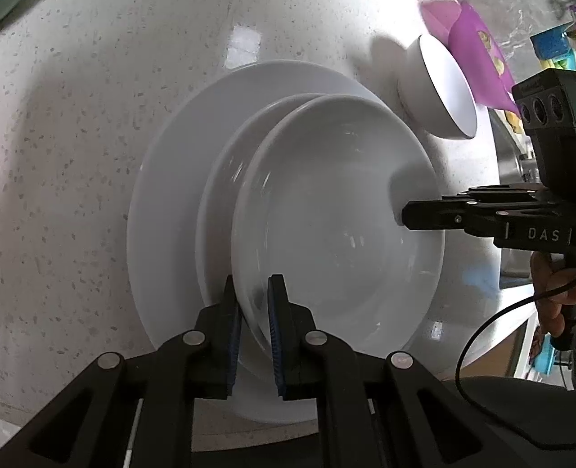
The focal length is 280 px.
Which is farther out, point (368,330) or the large plate at pixel (169,204)? Tell me briefly. I'd go with point (368,330).
whats closer to the camera the white deep plate at pixel (335,217) or point (482,114)
Tell me briefly. It looks like the white deep plate at pixel (335,217) is nearer.
Report the depth value at the white speckled counter at pixel (61,105). Tell me briefly. The depth is 5.0 in.
Where along the depth axis is point (249,451), counting from the camera? Tell me briefly. Estimated at 7.5 in.
Distance of point (48,366) from the lens? Tell me briefly. I'd say 4.7 in.
Is point (143,213) in front of point (461,285), as seen from the camera? Yes.
